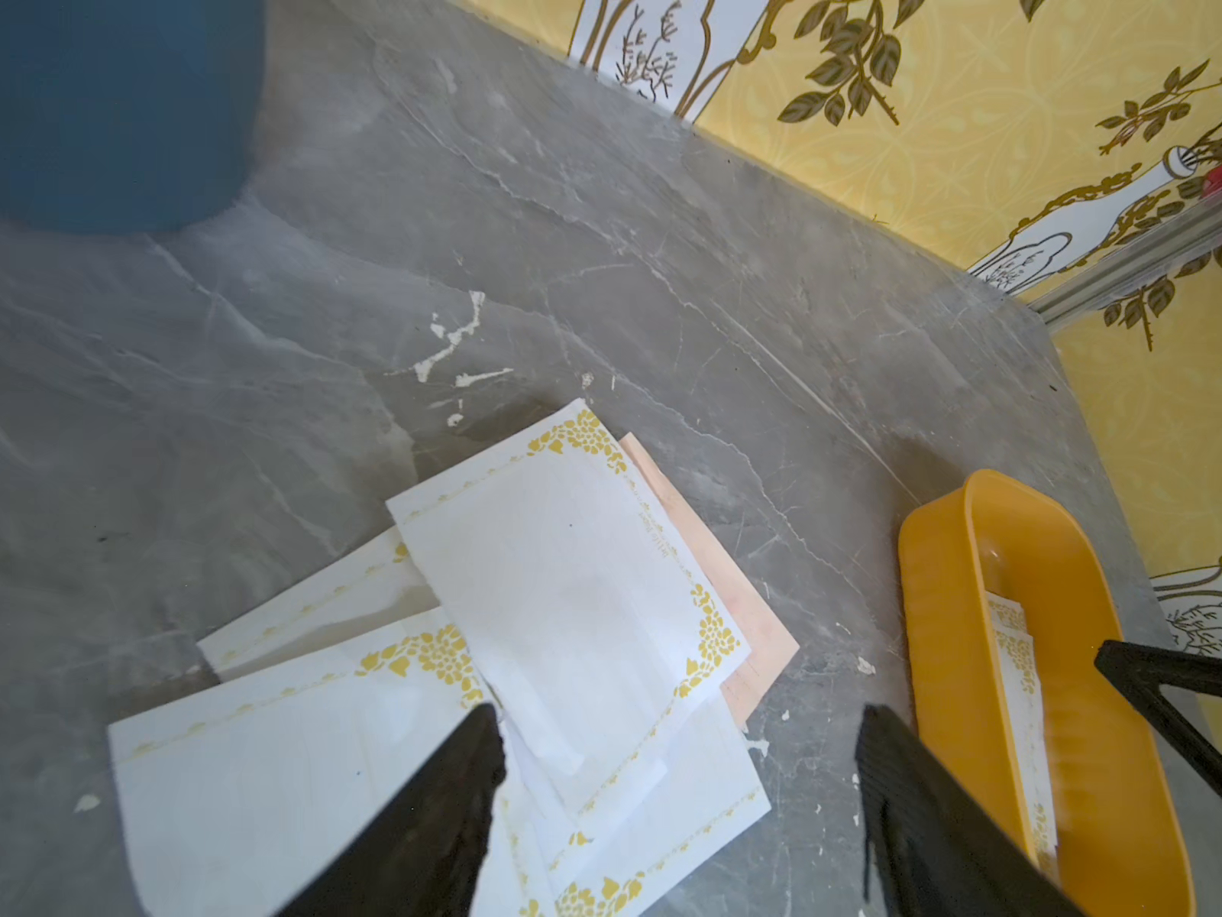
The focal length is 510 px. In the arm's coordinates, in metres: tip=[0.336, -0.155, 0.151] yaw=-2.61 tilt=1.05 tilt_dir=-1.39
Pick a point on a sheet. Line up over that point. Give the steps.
Sheet: at (260, 769)
Where the gripper would land: (493, 731)
Error right in the picture ≈ -0.071 m
Error up in the picture ≈ -0.009 m
Picture right, in the arm's axes = (cos(yaw), sin(yaw)) = (cos(-2.61), sin(-2.61)) = (-0.862, -0.507)
Picture up, in the arm's axes = (-sin(yaw), cos(yaw)) = (0.507, -0.862)
Move = error right · picture right + error up · picture up = -0.071 · (-0.862, -0.507) + (-0.009) · (0.507, -0.862) = (0.057, 0.044) m
New position = tip + move = (0.336, -0.155) + (0.057, 0.044) = (0.393, -0.111) m
Length of the move = √(0.057² + 0.044²) = 0.072 m
Lined up already (within 0.02 m)? 0.072 ≥ 0.02, so no
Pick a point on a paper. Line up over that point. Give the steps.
Paper: at (550, 552)
Where the gripper would land: (493, 731)
Error right in the picture ≈ 0.011 m
Error up in the picture ≈ 0.066 m
Picture right, in the arm's axes = (cos(yaw), sin(yaw)) = (cos(-2.61), sin(-2.61)) = (-0.862, -0.507)
Picture up, in the arm's axes = (-sin(yaw), cos(yaw)) = (0.507, -0.862)
Move = error right · picture right + error up · picture up = 0.011 · (-0.862, -0.507) + 0.066 · (0.507, -0.862) = (0.024, -0.062) m
New position = tip + move = (0.336, -0.155) + (0.024, -0.062) = (0.360, -0.217) m
Length of the move = √(0.024² + (-0.062)²) = 0.066 m
Lined up already (within 0.02 m)? 0.066 ≥ 0.02, so no
